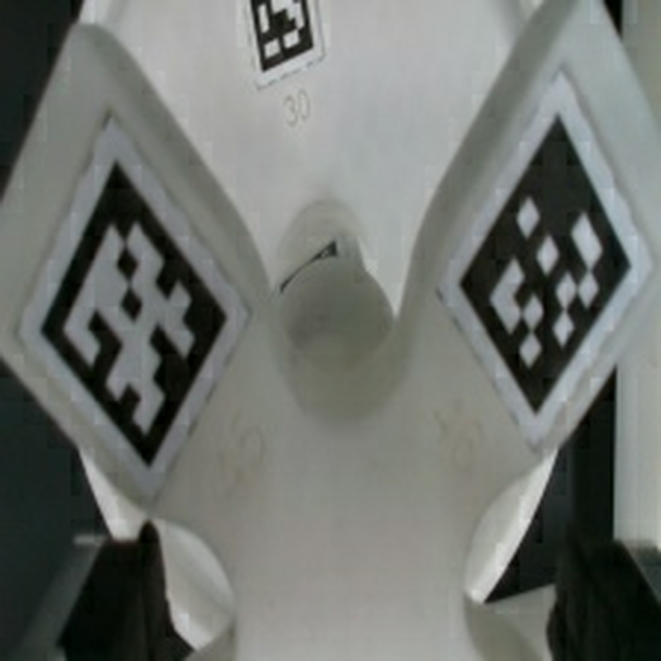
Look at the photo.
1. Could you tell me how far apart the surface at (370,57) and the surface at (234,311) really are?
The Euclidean distance from the surface at (370,57) to the surface at (234,311) measures 12.1 cm.
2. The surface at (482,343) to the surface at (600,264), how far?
A straight line from the surface at (482,343) to the surface at (600,264) would be 1.9 cm long.
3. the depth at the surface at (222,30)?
The surface at (222,30) sits 17.1 cm from the camera.
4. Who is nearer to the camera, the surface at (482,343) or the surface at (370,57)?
Out of the surface at (482,343) and the surface at (370,57), closest to the camera is the surface at (482,343).
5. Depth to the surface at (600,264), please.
From the lens, the surface at (600,264) is about 7.3 cm away.
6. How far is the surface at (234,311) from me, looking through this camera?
The surface at (234,311) lies at roughly 7.2 cm from the camera.
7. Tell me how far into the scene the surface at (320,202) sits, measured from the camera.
Relative to the camera, the surface at (320,202) sits at a depth of 18.4 cm.
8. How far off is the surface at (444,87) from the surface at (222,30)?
Measured in 3D, the distance from the surface at (222,30) to the surface at (444,87) is 8.4 cm.
